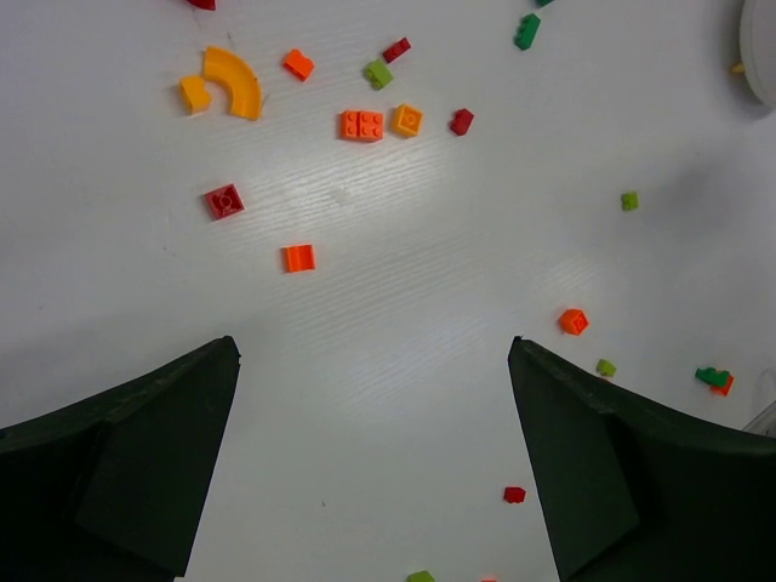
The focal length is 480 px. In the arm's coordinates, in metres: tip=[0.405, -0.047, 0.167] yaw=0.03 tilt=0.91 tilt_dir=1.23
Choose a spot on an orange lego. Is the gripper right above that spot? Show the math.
Orange lego: at (575, 321)
Where the gripper would land: (272, 312)
Gap right in the picture ≈ 0.249 m
Gap up in the picture ≈ -0.018 m
Picture right, in the arm's axes = (cos(yaw), sin(yaw)) = (cos(0.03), sin(0.03)) = (1.000, 0.030)
Picture up, in the arm's axes = (-sin(yaw), cos(yaw)) = (-0.030, 1.000)
Move = gap right × picture right + gap up × picture up = 0.249 × (1.000, 0.030) + (-0.018) × (-0.030, 1.000) = (0.250, -0.011) m
Target = tip + move = (0.405, -0.047) + (0.250, -0.011) = (0.655, -0.058) m
Distance to move = √(0.250² + (-0.011)²) = 0.250 m
Lined up (within 0.02 m)? 0.250 ≥ 0.02, so no
